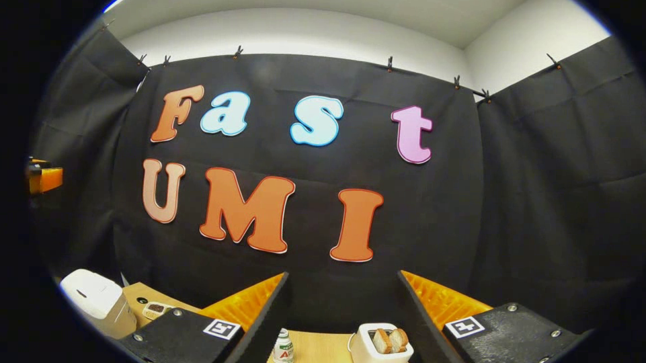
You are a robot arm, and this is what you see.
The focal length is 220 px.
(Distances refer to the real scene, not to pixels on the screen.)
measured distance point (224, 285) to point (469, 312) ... 88 centimeters.
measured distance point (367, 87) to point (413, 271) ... 89 centimeters.
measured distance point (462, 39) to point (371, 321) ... 295 centimeters.
